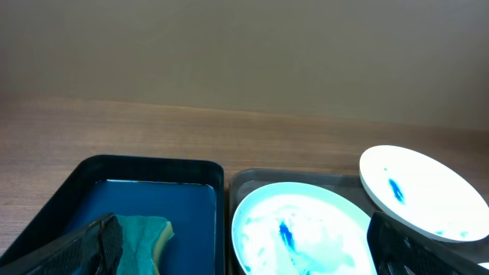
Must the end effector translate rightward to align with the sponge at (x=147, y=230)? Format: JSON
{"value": false}
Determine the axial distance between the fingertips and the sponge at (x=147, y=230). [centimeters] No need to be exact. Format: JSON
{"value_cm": 11}
